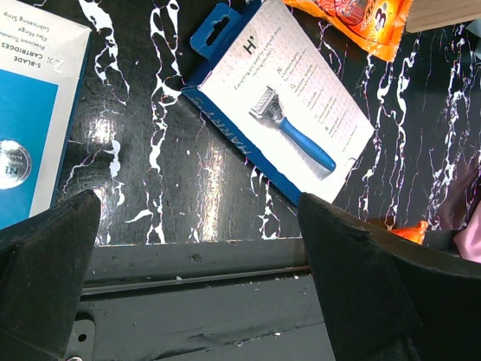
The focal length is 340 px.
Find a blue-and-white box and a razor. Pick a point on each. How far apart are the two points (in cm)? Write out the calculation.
Blue-and-white box: at (262, 53), depth ≈ 28.0 cm
Razor: at (268, 112), depth ≈ 28.8 cm
Difference across the image ≈ 4.8 cm
Depth difference = 28.8 − 28.0 = 0.8 cm
Straight-line distance = √(difference across the image² + depth difference²) = √(4.8² + 0.8²) = 4.9 cm
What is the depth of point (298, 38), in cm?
29.8
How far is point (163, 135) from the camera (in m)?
0.282
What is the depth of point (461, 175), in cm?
53.5
